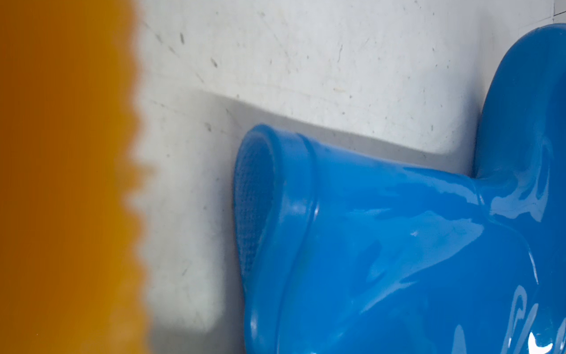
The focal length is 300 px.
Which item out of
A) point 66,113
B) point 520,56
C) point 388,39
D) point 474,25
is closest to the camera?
point 66,113

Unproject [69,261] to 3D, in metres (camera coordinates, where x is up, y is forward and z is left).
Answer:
(-0.017, 0.058, 0.046)

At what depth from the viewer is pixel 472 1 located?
25.8cm

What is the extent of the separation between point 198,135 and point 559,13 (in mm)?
871

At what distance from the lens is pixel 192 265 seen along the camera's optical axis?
0.08m

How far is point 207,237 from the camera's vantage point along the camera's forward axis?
0.08 metres

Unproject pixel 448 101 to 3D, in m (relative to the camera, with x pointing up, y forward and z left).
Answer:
(0.045, 0.217, -0.108)

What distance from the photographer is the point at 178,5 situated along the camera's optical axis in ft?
0.26

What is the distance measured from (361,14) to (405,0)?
0.05 m

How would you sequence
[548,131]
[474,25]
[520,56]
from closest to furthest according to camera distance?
1. [548,131]
2. [520,56]
3. [474,25]

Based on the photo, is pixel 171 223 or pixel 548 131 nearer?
pixel 171 223

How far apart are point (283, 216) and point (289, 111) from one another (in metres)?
0.04

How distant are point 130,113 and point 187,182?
2.1cm

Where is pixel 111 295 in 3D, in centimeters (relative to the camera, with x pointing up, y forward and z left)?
(-2.6, 6.4, 4.0)

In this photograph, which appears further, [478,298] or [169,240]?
[478,298]

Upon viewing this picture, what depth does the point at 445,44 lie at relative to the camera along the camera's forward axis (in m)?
0.21

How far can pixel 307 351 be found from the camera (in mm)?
94

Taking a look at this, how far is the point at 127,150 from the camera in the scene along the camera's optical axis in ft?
0.22

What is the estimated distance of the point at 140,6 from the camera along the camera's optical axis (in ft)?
0.23

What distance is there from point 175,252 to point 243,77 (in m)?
0.05

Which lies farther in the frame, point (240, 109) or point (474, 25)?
point (474, 25)

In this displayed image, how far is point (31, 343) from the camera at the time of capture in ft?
0.17
